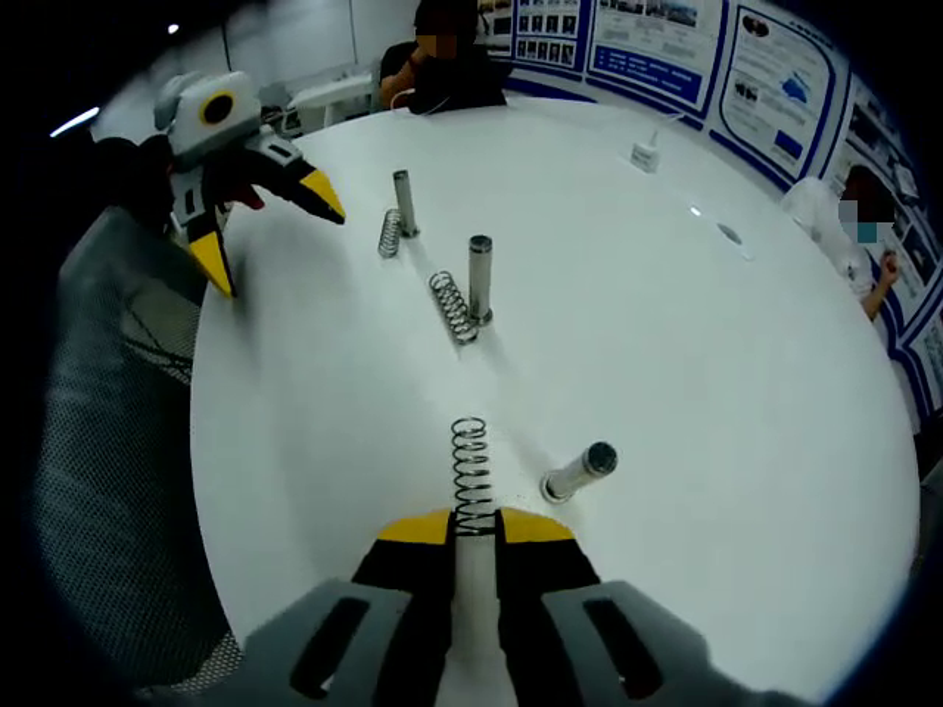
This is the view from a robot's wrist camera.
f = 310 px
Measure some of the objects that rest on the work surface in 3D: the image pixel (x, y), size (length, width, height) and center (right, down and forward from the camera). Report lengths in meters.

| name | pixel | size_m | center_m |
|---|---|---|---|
| silver metal cylinder | [598, 461] | [0.013, 0.012, 0.058] | [0.039, 0.049, 0.110] |
| silver metal cylinder | [481, 248] | [0.013, 0.011, 0.057] | [0.005, -0.036, 0.166] |

